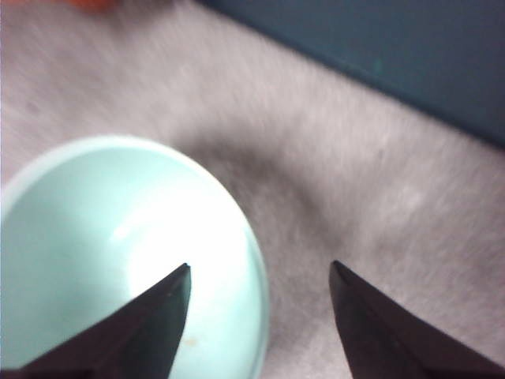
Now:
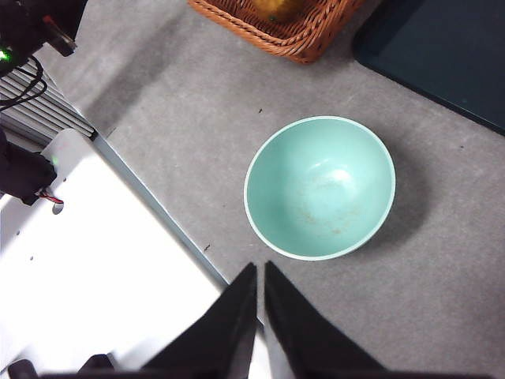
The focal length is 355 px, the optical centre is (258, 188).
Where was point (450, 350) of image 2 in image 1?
out of view
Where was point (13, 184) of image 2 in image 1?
out of view
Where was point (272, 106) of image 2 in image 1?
[50, 98]
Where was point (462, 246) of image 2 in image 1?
hidden
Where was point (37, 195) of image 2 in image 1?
out of view
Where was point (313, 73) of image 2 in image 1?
[114, 27]
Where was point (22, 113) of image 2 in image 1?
out of view
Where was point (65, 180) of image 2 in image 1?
out of view
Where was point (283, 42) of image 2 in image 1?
out of view
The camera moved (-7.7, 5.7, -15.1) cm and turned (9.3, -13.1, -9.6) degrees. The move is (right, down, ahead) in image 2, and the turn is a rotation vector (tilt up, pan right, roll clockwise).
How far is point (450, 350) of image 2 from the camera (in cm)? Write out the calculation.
Same point in image 1: out of view, so can't triangulate
Estimated depth ~ 25.6 cm
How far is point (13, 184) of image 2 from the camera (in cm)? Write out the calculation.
Same point in image 1: out of view, so can't triangulate
Estimated depth ~ 43.5 cm
